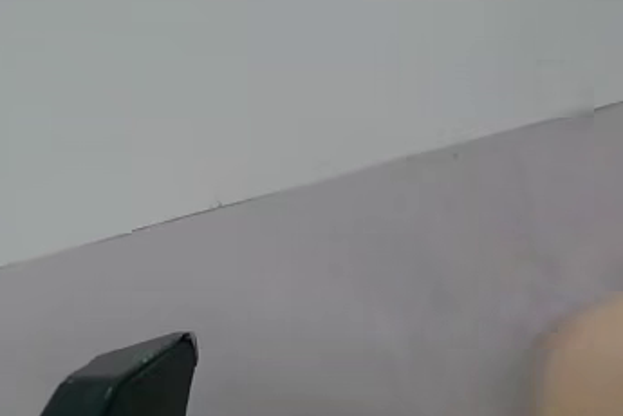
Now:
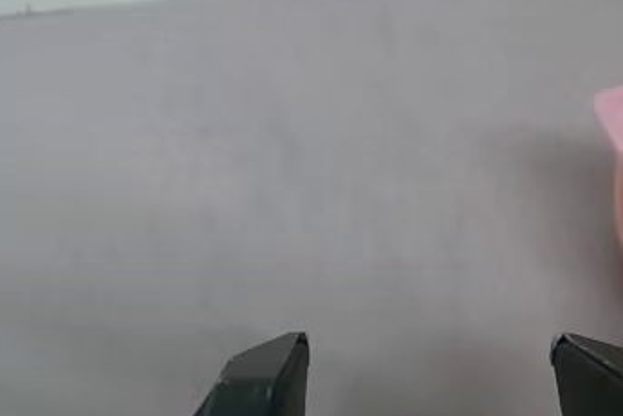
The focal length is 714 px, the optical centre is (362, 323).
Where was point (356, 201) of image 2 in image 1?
[517, 344]
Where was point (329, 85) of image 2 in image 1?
[481, 241]
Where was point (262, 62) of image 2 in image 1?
[421, 228]
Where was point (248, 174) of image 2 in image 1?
[420, 329]
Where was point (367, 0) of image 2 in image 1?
[505, 160]
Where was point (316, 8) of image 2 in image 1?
[461, 173]
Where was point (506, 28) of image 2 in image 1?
out of view
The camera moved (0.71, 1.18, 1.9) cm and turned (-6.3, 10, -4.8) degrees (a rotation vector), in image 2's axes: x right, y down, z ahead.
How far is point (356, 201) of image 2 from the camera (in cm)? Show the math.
Match in image 1: (517, 344)
Lens distortion: small
Without the rotation = (517, 344) rotated by (6.3, -10, 4.8) degrees = (391, 273)
Shift in y = 273 - 201 = 72 px
Pixels from centre = 273 - 323 = -50 px
Depth = (focal length * move down - pixels from centre * move ahead) / shift = (714 * 1.18 - (-50) * 1.9) / 72 = (842.52 - (-95)) / 72 = 937.52 / 72 = 13.0 cm
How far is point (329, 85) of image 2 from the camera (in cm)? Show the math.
Match in image 1: (481, 241)
Lens distortion: small
Without the rotation = (481, 241) rotated by (6.3, -10, 4.8) degrees = (366, 167)
Shift in y = 167 - 85 = 82 px
Pixels from centre = 167 - 323 = -156 px
Depth = (focal length * move down - pixels from centre * move ahead) / shift = (714 * 1.18 - (-156) * 1.9) / 82 = (842.52 - (-296.4)) / 82 = 1138.92 / 82 = 13.9 cm
